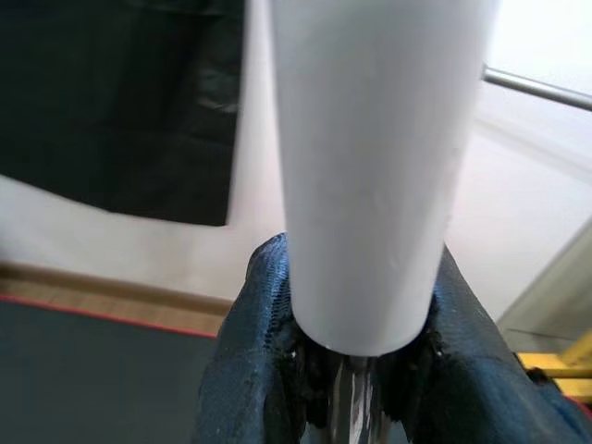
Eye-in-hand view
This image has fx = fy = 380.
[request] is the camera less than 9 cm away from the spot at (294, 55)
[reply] Yes
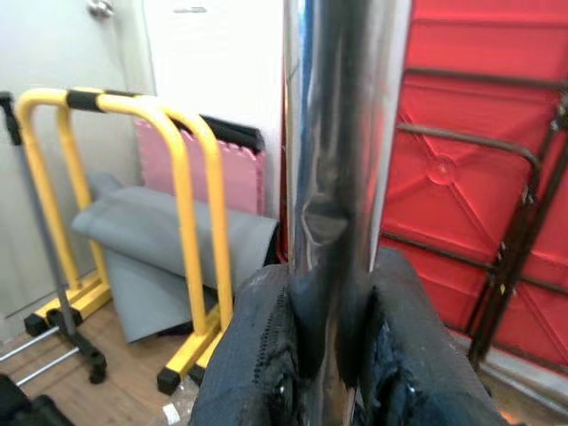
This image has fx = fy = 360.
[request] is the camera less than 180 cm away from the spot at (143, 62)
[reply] Yes
